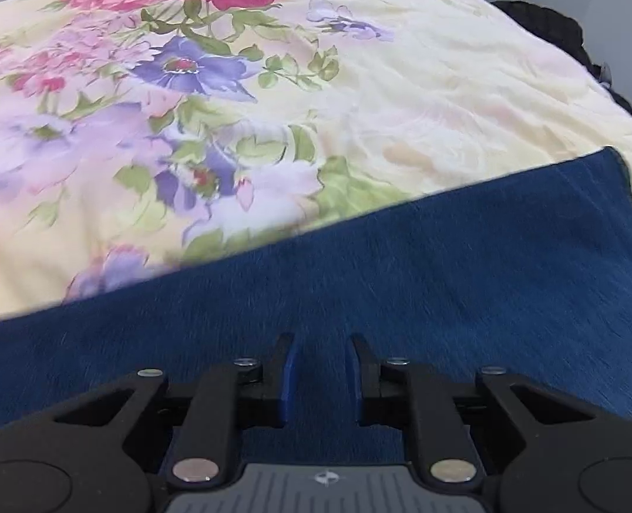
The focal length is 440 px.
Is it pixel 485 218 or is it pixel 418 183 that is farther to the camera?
pixel 418 183

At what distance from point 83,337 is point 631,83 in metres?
3.026

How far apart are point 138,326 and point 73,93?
0.212 metres

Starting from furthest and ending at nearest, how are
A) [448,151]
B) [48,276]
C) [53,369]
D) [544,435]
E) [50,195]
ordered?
[448,151]
[50,195]
[48,276]
[53,369]
[544,435]

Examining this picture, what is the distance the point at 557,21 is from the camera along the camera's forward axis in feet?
5.552

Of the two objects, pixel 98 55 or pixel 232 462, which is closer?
pixel 232 462

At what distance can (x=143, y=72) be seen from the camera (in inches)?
12.13

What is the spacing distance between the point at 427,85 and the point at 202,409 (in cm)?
36.5

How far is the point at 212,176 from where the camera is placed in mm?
249

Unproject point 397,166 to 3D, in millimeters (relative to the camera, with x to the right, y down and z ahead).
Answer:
(55, -61, 287)

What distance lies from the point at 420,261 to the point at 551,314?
7.9 cm

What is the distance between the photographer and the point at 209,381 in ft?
0.298

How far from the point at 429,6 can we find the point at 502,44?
0.118 metres

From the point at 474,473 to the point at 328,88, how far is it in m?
0.324

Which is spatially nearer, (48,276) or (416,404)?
(416,404)

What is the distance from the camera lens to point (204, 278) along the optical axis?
0.187m

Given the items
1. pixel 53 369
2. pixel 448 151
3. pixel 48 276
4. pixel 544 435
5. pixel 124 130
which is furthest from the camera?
pixel 448 151

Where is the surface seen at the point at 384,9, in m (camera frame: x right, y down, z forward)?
(0.084, -0.306, 0.473)

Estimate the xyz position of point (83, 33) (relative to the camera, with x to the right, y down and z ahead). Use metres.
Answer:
(-0.225, -0.210, 0.332)

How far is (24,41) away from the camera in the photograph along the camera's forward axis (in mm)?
314

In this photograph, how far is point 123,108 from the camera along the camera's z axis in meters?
0.274

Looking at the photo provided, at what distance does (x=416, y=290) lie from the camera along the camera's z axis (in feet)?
0.677

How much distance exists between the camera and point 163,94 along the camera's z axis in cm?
28.8
